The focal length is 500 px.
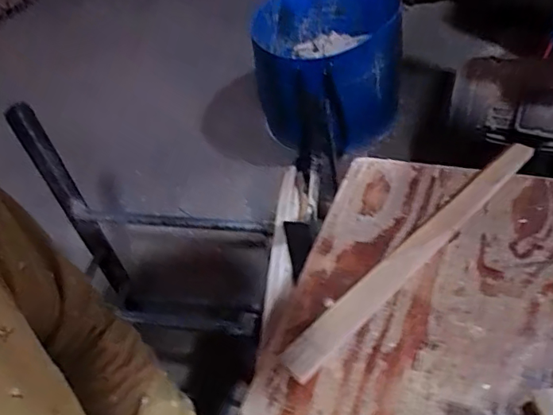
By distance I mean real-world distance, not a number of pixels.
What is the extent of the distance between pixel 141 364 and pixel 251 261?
1201 mm

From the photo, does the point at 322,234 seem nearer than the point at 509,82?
Yes

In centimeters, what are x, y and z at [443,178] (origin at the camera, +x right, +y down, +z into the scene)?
(25.6, -4.4, 77.4)

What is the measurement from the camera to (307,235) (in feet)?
2.263

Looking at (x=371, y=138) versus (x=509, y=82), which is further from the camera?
(x=371, y=138)

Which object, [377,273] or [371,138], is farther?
[371,138]

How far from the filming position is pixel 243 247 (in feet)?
5.426

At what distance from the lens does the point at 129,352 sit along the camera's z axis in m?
0.392

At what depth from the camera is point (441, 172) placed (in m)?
0.785

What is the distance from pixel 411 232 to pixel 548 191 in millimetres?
204

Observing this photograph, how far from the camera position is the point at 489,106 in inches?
42.90

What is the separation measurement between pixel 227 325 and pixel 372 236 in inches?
15.13

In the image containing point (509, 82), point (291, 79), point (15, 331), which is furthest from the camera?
point (291, 79)

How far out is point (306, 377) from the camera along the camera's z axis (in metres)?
0.566

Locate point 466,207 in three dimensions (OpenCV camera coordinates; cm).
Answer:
(26.9, -0.1, 71.4)

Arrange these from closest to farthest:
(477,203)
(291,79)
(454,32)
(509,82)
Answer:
1. (477,203)
2. (509,82)
3. (291,79)
4. (454,32)

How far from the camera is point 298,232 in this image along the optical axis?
696mm

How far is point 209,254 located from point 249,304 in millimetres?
302

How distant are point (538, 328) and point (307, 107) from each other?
1265mm

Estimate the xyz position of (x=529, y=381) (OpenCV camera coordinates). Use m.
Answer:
(0.269, 0.184, 0.536)

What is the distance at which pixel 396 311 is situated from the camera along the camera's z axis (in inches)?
24.53

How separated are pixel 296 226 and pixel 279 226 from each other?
0.393 meters

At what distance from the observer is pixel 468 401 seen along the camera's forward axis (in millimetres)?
527
